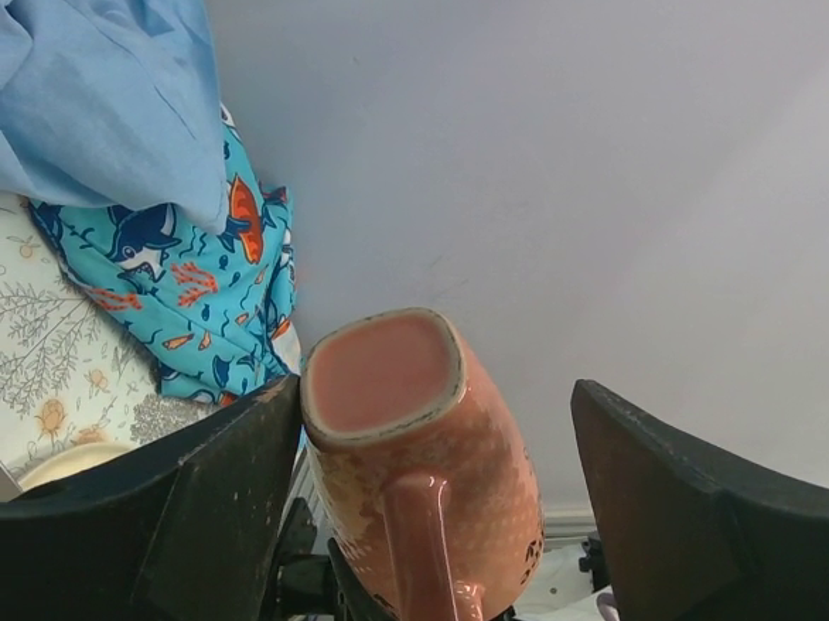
(1) In a 1x2 grid whose cells are indexed by decreasing x, which cell contains the shark-print cloth seen at (205, 299), column 1 or column 0?
Solution: Column 1.
(2) Within the frame, could more equal-width items be lined up side by side to the left of the shark-print cloth seen at (205, 299) than to its right?
Solution: No.
